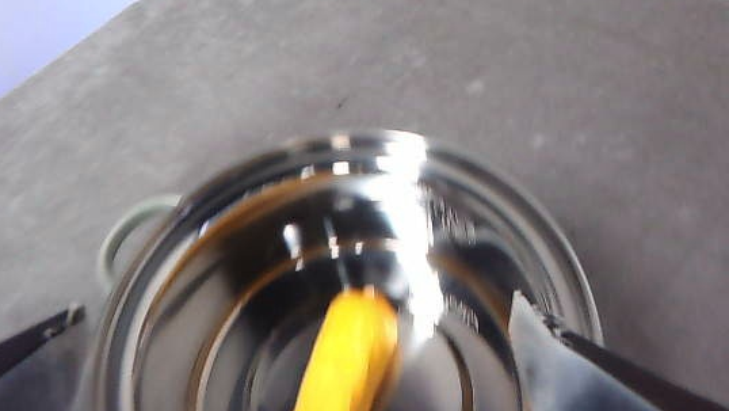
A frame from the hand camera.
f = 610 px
Taken left-right from the claw, the yellow-orange corn seen at (x=336, y=402) is located 0.6 in right.
The depth of the yellow-orange corn seen at (x=336, y=402) is 12.3 in.
In the gripper frame, the vertical correction needed to align with the yellow-orange corn seen at (x=336, y=402) is 5.3 in down.
